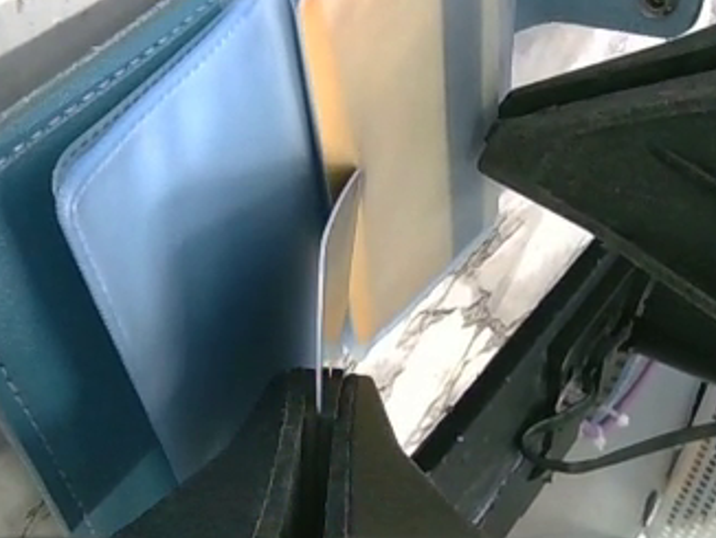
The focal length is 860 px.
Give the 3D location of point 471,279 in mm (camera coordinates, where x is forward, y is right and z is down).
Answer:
(279, 37, 4)

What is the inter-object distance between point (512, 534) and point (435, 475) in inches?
5.74

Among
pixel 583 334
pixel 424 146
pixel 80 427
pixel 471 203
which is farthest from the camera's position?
pixel 583 334

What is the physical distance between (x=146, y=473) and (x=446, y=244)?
0.304ft

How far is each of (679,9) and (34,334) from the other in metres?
0.166

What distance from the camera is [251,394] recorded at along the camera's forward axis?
0.485 ft

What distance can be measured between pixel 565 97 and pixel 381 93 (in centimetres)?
5.4

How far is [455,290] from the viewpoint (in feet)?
0.892

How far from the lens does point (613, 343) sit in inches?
16.80

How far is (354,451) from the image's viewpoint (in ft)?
0.344

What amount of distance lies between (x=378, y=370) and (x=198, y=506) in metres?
0.160

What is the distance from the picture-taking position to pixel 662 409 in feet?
2.053

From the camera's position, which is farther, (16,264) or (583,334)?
(583,334)

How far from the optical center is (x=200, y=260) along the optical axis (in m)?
0.129

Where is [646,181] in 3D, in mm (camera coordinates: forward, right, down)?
(180, 61, -18)

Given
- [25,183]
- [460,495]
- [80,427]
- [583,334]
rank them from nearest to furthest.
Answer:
[25,183], [80,427], [460,495], [583,334]

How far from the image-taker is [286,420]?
0.386 feet

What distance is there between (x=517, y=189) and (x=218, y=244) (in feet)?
0.271

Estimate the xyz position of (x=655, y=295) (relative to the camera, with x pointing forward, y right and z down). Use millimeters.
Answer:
(429, 149, 13)

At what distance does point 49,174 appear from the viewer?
0.108 metres

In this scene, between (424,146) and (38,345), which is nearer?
(38,345)

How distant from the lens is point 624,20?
0.213 meters

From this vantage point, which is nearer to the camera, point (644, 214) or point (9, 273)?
point (9, 273)
